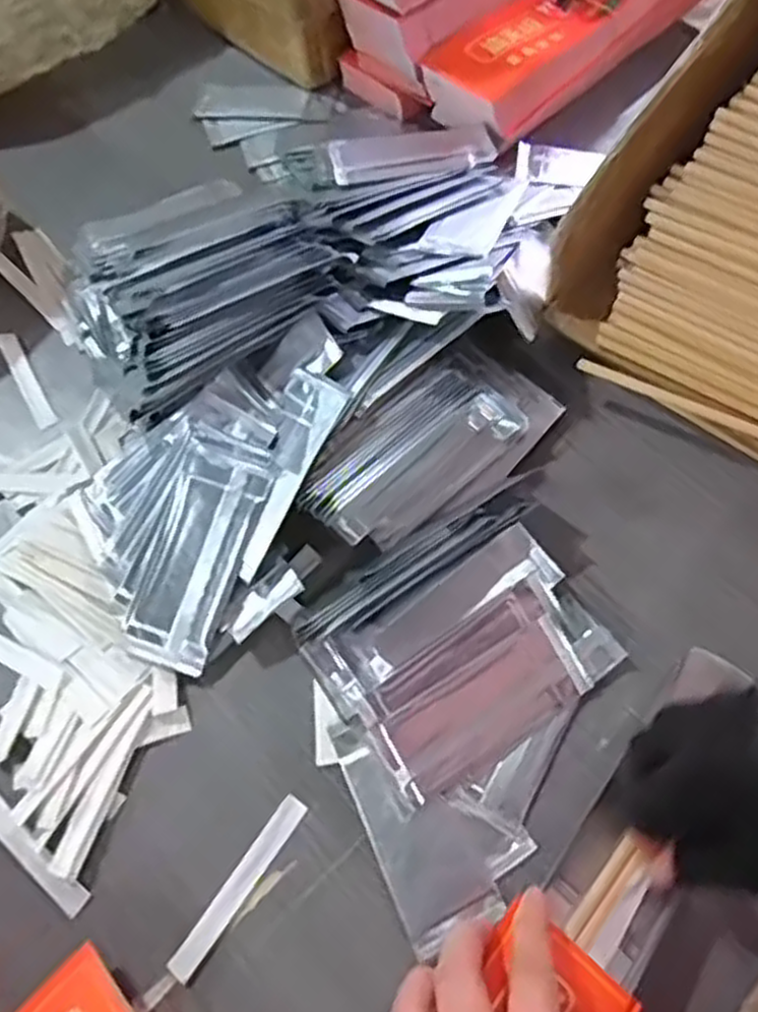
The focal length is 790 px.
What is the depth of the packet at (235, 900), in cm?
40.3
